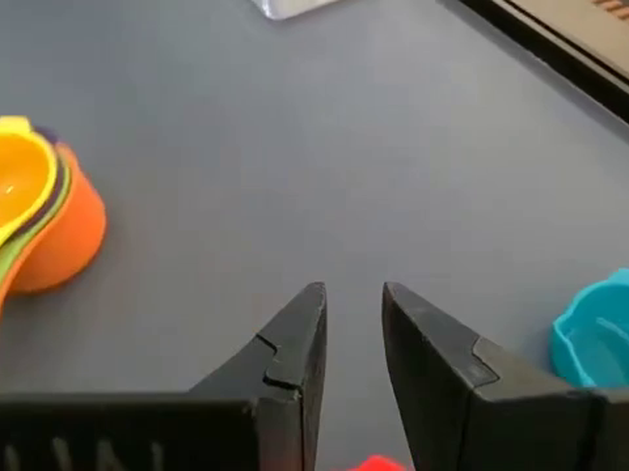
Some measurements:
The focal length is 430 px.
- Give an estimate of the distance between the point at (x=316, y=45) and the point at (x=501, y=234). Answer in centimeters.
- approximately 24.1 centimeters
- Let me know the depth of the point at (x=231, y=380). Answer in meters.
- approximately 0.062 meters
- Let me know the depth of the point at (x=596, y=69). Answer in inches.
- approximately 13.4 inches
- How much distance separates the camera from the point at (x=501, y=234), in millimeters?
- approximately 282 millimeters
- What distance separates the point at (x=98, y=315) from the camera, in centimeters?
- approximately 26.5 centimeters
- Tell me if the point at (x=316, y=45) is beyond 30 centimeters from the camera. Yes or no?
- yes
